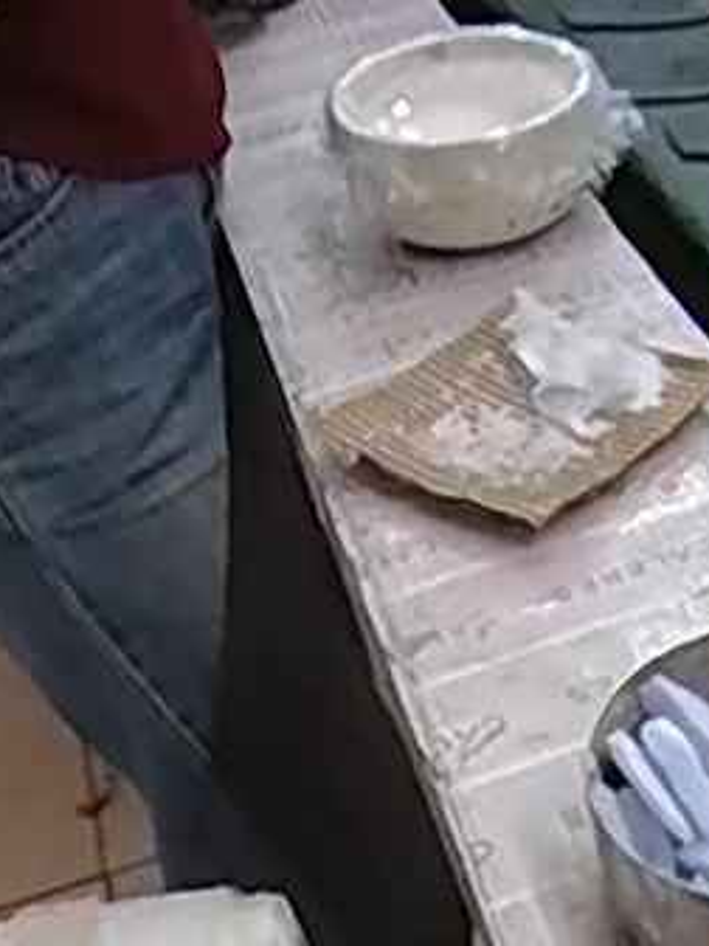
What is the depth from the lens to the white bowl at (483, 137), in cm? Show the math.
Opposite edges: (324, 122), (643, 122)
Actual span parallel to the image plane ≈ 17.1 cm
Apparent span = 643 − 324 = 319 px
Focal length ≈ 1750 px
Distance = focal length × actual span / apparent span = 1750 × 17.1 / 319 = 93.8 cm
